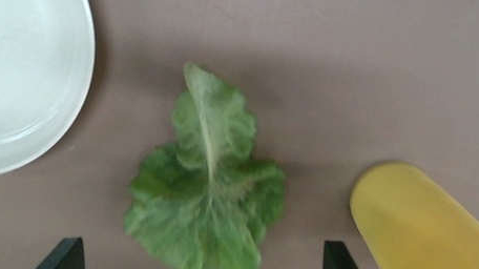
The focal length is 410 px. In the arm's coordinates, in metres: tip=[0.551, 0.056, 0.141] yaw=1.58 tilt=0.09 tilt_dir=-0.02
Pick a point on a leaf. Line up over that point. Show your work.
Leaf: at (207, 180)
Where the gripper would land: (218, 150)
Error right in the image ≈ -0.008 m
Error up in the image ≈ -0.024 m
Image right, in the arm's axes = (cos(yaw), sin(yaw)) = (cos(1.58), sin(1.58)) = (-0.009, 1.000)
Image up, in the arm's axes = (-sin(yaw), cos(yaw)) = (-1.000, -0.009)
Move = error right × image right + error up × image up = -0.008 × (-0.009, 1.000) + (-0.024) × (-1.000, -0.009) = (0.024, -0.008) m
Goal = tip + move = (0.551, 0.056) + (0.024, -0.008) = (0.575, 0.048) m
Distance to move = √(0.024² + (-0.008)²) = 0.025 m
Lined up before the move (within 0.02 m)? 0.025 ≥ 0.02, so no
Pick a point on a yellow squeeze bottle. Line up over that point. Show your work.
Yellow squeeze bottle: at (442, 254)
Where the gripper would land: (218, 150)
Error right in the image ≈ 0.117 m
Error up in the image ≈ -0.027 m
Image right, in the arm's axes = (cos(yaw), sin(yaw)) = (cos(1.58), sin(1.58)) = (-0.009, 1.000)
Image up, in the arm's axes = (-sin(yaw), cos(yaw)) = (-1.000, -0.009)
Move = error right × image right + error up × image up = 0.117 × (-0.009, 1.000) + (-0.027) × (-1.000, -0.009) = (0.026, 0.117) m
Goal = tip + move = (0.551, 0.056) + (0.026, 0.117) = (0.577, 0.173) m
Distance to move = √(0.026² + 0.117²) = 0.120 m
Lined up before the move (within 0.02 m)? 0.120 ≥ 0.02, so no
